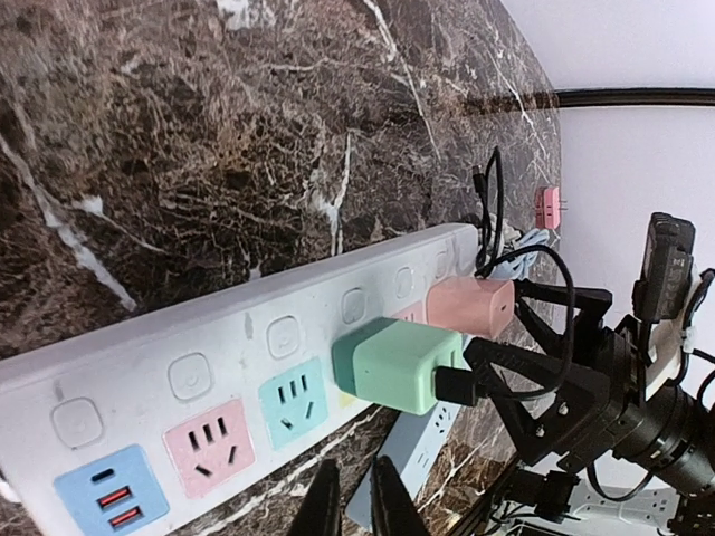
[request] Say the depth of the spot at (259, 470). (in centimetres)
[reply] 14.2
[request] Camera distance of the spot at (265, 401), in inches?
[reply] 5.6
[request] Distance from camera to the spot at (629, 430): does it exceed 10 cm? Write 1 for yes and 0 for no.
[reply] 1
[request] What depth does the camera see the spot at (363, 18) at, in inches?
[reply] 8.2
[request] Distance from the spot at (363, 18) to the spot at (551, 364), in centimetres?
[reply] 22.9
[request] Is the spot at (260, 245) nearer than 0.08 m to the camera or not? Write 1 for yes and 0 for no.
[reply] 0
